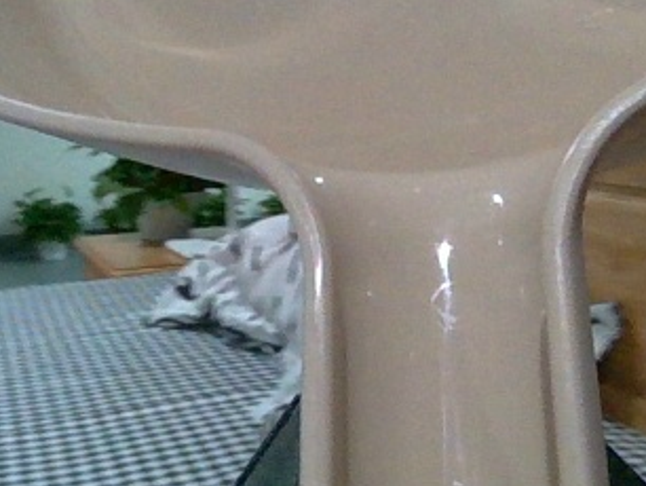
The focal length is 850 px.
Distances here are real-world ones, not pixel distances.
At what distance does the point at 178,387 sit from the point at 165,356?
5.30 inches

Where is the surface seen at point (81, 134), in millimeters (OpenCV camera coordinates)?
(-28, -13, 100)

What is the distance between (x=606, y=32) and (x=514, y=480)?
10.2 cm

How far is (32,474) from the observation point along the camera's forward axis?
0.811 metres

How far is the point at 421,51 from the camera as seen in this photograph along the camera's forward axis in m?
0.163

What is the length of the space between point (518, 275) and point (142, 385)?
1009 millimetres

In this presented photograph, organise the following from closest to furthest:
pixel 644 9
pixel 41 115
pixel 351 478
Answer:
pixel 351 478
pixel 41 115
pixel 644 9

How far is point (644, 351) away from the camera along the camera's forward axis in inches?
34.12

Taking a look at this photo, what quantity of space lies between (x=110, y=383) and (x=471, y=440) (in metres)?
1.032

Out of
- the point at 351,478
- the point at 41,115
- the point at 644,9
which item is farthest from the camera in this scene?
the point at 644,9

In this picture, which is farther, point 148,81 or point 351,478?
point 148,81

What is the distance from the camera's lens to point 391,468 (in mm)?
81

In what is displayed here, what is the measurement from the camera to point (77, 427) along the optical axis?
3.026ft

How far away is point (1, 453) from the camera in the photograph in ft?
2.814

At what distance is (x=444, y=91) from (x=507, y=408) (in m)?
0.088

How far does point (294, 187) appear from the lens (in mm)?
89

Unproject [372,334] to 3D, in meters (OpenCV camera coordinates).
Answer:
(0.005, 0.010, 0.088)

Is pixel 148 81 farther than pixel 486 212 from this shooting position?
Yes

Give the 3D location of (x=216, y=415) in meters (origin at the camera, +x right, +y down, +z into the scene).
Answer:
(-0.119, 0.193, 0.951)

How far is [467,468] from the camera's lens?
8.0 centimetres

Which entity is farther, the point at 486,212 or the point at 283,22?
the point at 283,22

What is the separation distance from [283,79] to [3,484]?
28.70 inches

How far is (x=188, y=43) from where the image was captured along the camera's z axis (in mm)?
178
